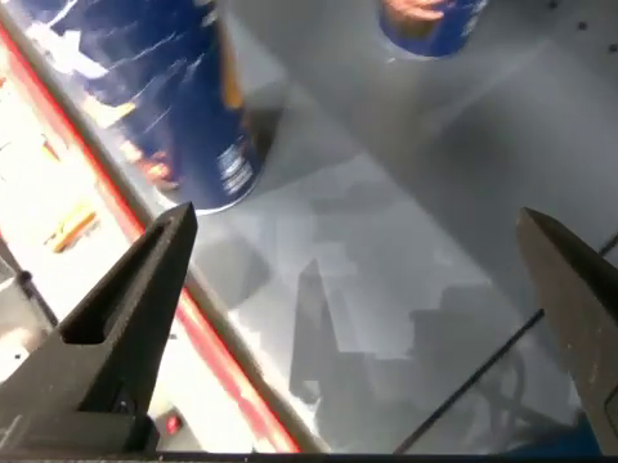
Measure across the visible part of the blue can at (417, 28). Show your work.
Physical size ≈ 5.8 cm
Edges: (383, 28), (473, 28)
Apparent size = 473 - 383 = 90 px
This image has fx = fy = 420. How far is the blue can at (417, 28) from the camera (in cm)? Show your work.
Depth = focal length × physical size / apparent size = 420 × 5.8 / 90 = 27.1 cm
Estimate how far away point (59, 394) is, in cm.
6.5
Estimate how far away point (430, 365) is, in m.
0.217
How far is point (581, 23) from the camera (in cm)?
28.5
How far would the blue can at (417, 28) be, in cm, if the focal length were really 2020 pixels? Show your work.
Depth = focal length × physical size / apparent size = 2020 × 5.8 / 90 = 130.2 cm
